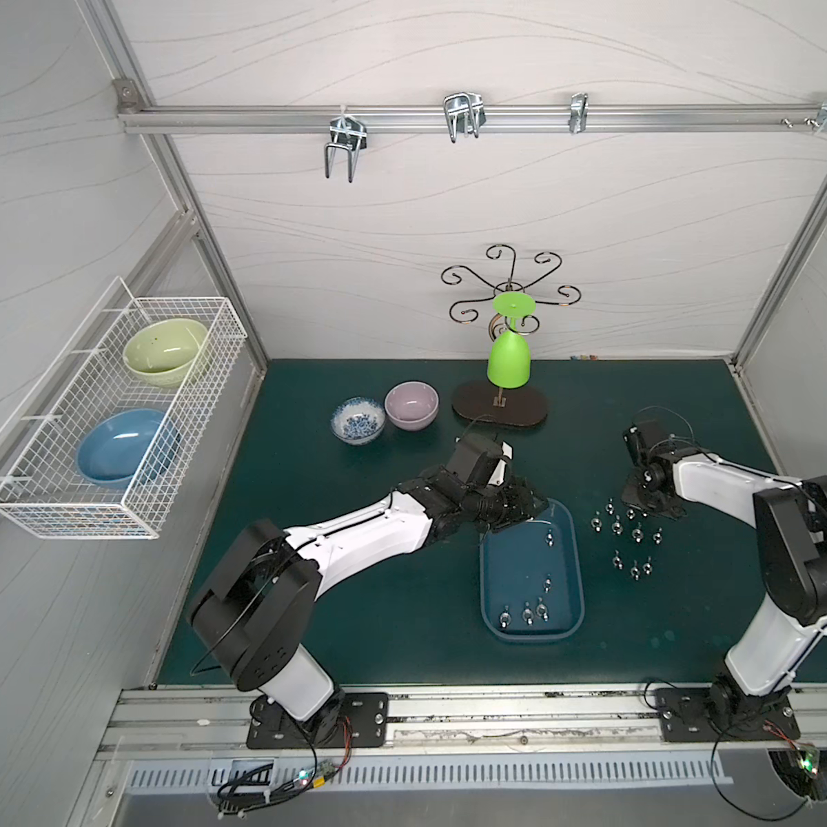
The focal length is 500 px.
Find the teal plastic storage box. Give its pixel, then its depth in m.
(533, 570), 0.896 m
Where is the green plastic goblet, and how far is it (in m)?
(509, 352), 0.927 m
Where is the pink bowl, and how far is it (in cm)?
(413, 406), 110.3 cm
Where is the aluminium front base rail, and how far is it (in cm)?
(629, 715), 77.1 cm
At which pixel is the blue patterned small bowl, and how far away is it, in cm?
(355, 422), 110.4 cm
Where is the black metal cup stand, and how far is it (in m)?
(507, 397), 1.137 m
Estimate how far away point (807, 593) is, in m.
0.48
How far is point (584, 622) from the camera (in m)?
0.79
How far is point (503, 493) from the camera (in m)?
0.76
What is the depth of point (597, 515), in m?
0.96
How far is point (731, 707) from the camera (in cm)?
66.7
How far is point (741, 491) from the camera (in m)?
0.58
